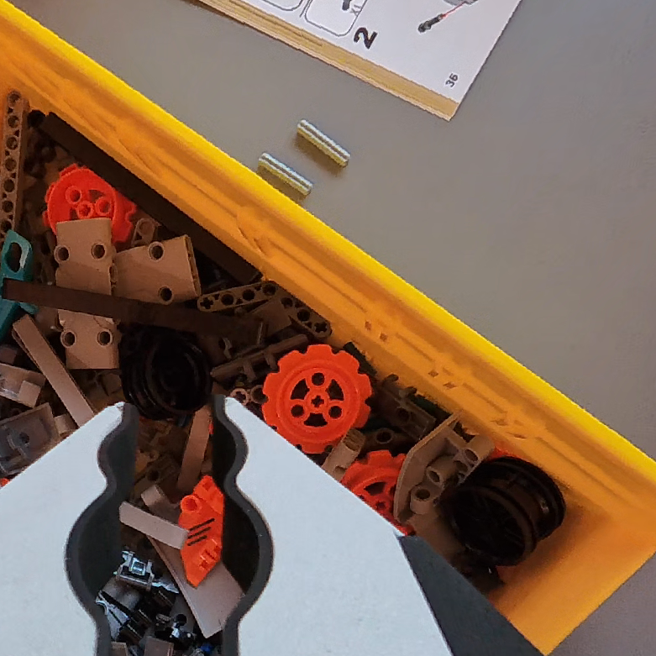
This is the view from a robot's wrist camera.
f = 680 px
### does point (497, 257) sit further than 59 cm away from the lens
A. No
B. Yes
A.

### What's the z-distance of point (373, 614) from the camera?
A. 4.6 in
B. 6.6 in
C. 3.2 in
C.

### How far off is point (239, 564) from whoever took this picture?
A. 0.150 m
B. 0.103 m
B.

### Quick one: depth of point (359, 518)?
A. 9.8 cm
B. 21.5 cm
A.

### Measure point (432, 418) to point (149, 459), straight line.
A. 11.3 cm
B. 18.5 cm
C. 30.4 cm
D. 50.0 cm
A.

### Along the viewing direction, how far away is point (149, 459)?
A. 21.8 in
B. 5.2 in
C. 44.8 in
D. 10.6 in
D.

